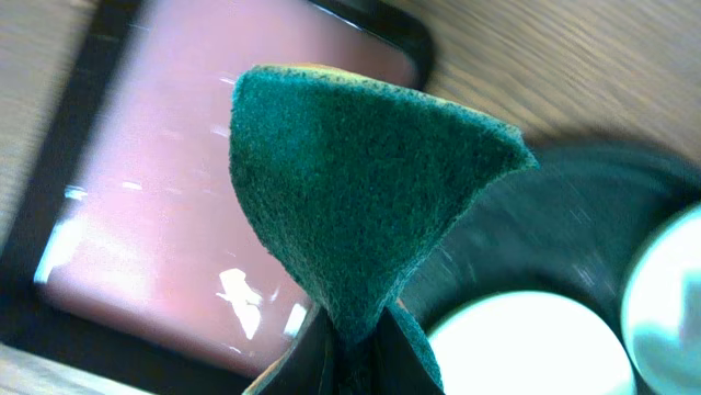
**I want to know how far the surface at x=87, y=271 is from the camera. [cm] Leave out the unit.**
23.9

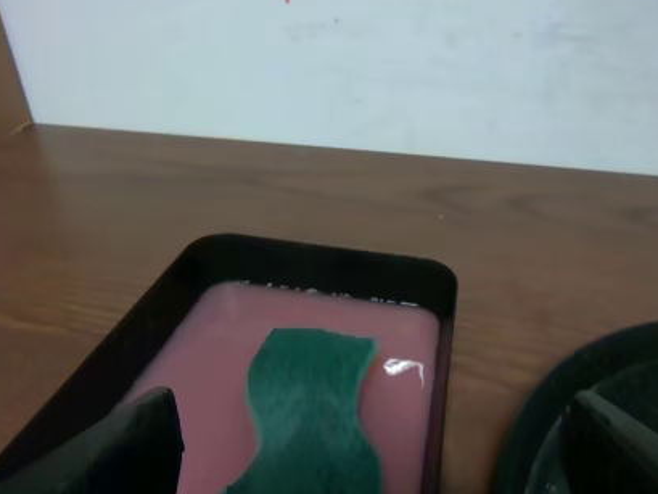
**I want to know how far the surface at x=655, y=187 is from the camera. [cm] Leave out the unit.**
52.7

